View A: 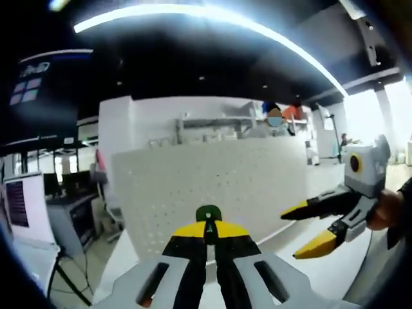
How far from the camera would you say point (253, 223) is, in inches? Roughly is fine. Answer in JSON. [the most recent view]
{"value_in": 15}

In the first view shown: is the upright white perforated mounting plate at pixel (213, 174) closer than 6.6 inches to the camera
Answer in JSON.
{"value": false}

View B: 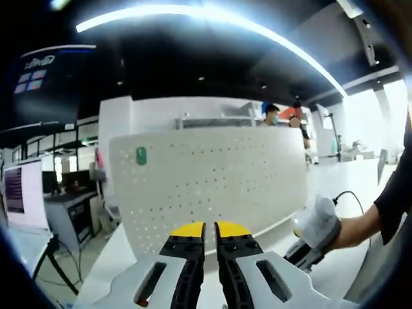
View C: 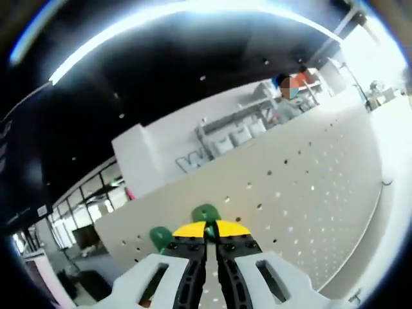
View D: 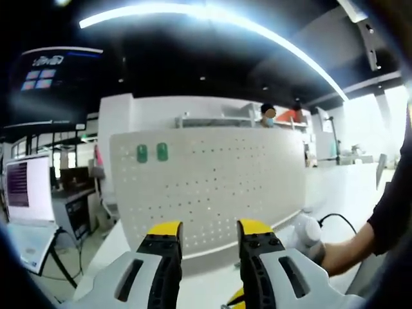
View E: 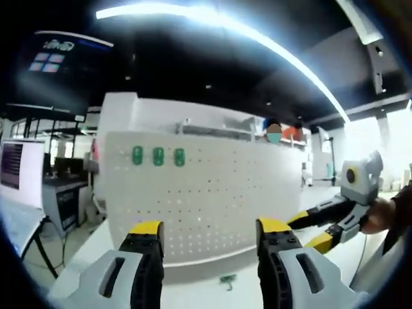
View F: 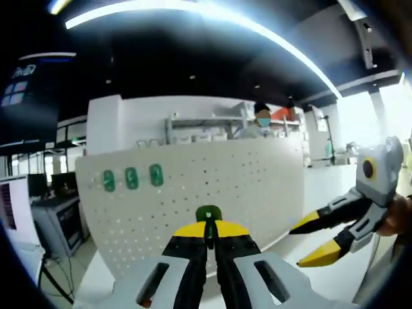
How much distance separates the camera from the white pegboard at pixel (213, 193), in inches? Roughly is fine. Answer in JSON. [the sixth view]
{"value_in": 12}

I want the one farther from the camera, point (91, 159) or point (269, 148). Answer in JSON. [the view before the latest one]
{"value": "point (91, 159)"}

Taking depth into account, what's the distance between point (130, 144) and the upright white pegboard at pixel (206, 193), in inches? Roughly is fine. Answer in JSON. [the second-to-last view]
{"value_in": 9}

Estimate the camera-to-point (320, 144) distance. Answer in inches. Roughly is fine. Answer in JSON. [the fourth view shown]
{"value_in": 144}

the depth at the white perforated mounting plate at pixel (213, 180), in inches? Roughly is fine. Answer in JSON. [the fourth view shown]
{"value_in": 14}

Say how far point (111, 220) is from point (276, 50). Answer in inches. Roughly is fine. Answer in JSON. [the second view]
{"value_in": 156}

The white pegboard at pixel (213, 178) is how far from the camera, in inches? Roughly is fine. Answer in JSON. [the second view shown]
{"value_in": 14}

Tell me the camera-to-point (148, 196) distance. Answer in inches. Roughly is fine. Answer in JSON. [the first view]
{"value_in": 12}

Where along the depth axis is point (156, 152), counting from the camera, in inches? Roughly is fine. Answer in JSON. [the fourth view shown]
{"value_in": 13}

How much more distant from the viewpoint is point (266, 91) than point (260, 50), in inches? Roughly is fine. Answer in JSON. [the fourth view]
{"value_in": 46}

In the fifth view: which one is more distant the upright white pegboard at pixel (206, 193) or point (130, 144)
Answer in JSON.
{"value": "upright white pegboard at pixel (206, 193)"}

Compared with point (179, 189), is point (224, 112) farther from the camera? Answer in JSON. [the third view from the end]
{"value": true}

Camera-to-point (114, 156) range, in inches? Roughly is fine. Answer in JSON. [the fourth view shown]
{"value_in": 11}

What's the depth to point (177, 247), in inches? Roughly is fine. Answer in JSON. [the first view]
{"value_in": 3}

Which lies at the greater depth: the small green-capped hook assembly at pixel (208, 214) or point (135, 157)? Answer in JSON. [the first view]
{"value": "point (135, 157)"}

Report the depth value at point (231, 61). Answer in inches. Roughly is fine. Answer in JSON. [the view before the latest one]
{"value_in": 74}

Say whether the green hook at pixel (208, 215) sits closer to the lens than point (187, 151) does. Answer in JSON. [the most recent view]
{"value": true}

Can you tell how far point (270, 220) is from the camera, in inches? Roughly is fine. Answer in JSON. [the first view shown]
{"value_in": 16}

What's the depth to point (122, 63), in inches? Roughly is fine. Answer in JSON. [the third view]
{"value_in": 48}

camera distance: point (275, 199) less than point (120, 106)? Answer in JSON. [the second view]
{"value": true}

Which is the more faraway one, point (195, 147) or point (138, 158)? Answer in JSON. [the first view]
{"value": "point (195, 147)"}

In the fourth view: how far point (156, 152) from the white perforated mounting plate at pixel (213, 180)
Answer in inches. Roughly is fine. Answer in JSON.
{"value_in": 6}

